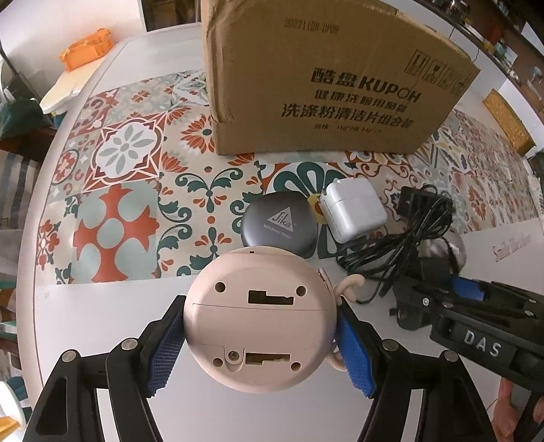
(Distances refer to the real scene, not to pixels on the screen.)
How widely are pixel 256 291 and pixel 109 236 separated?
0.149 meters

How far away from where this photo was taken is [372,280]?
173 millimetres

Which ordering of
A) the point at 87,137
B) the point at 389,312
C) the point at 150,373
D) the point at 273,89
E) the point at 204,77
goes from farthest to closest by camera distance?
the point at 204,77 → the point at 87,137 → the point at 389,312 → the point at 273,89 → the point at 150,373

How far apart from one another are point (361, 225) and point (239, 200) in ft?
0.322

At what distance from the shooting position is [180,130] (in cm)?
21.5

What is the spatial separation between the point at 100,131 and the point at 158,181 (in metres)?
0.134

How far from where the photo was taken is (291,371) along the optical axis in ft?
0.282

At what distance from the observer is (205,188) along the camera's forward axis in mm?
189

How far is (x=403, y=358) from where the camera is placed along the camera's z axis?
61 millimetres

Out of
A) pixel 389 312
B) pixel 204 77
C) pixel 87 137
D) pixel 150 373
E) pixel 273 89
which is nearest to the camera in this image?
pixel 150 373

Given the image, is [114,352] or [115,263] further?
[115,263]

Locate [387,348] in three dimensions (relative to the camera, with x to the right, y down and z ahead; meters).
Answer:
(0.044, 0.046, 0.068)

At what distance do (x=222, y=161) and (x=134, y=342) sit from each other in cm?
17.0

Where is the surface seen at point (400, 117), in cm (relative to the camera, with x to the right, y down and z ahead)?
(11.9, -9.8, 17.3)

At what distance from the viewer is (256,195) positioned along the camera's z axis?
0.629ft

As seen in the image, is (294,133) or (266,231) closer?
(266,231)

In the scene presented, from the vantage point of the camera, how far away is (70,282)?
0.137m

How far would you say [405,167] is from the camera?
23.4cm

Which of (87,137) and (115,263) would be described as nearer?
(115,263)

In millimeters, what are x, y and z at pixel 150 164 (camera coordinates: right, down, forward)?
(-115, -56, 193)

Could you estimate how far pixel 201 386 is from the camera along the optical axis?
0.125 m

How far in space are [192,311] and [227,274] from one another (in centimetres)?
2.3
